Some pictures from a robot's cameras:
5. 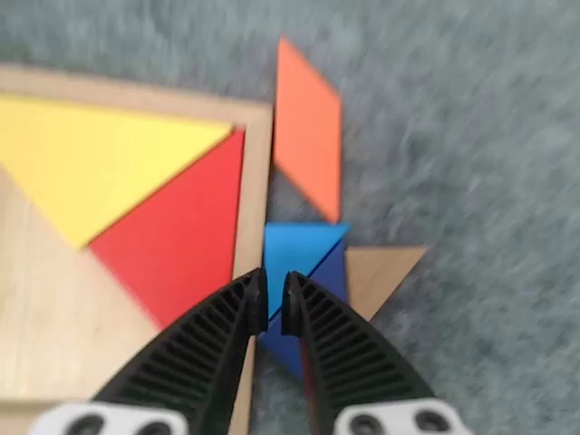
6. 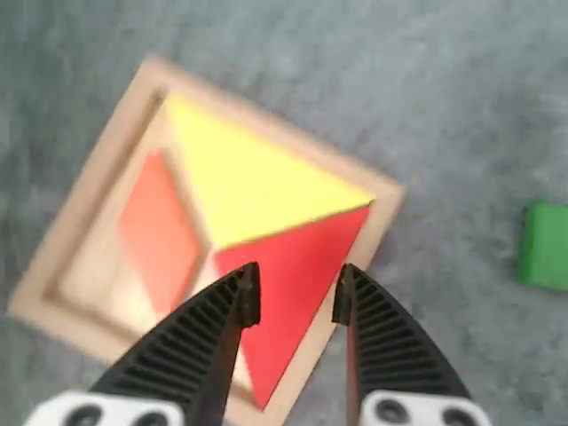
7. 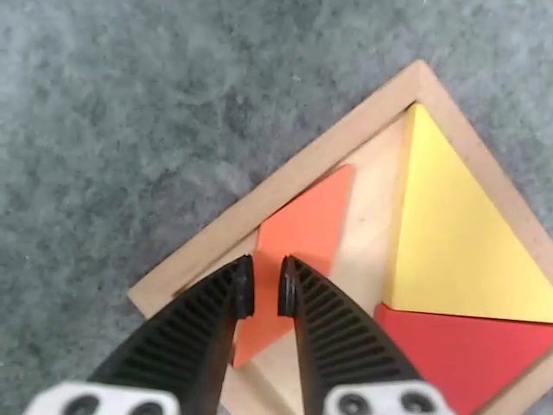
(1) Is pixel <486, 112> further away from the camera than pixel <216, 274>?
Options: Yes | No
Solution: Yes
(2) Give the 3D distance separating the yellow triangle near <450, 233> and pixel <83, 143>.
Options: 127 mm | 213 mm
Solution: 127 mm
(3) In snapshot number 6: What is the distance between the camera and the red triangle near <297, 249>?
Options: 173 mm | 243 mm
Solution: 173 mm
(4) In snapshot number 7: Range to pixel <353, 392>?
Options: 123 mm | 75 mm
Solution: 75 mm
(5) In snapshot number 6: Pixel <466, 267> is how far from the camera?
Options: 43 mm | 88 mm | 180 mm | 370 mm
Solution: 180 mm
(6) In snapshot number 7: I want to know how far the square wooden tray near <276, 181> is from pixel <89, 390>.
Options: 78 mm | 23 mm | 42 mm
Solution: 78 mm
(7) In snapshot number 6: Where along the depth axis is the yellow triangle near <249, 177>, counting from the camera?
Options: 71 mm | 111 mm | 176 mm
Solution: 176 mm
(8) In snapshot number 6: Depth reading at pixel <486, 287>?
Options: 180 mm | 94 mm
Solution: 180 mm
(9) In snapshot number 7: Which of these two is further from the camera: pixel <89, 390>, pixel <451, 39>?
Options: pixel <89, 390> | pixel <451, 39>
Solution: pixel <451, 39>
